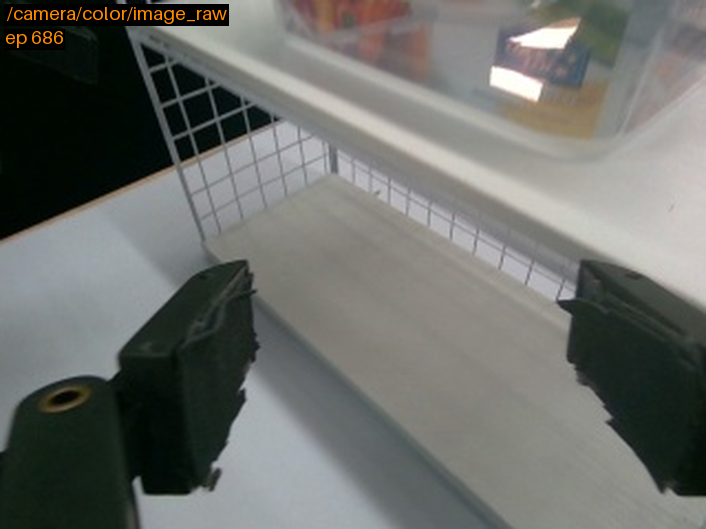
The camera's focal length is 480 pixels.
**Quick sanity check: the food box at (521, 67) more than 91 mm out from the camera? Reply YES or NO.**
YES

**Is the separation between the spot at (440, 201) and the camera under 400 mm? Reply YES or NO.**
YES

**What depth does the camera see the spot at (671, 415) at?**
71 mm, roughly.

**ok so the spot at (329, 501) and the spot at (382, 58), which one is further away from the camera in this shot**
It's the spot at (329, 501).

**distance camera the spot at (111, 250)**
Around 447 mm.

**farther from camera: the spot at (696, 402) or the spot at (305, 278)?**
The spot at (305, 278).

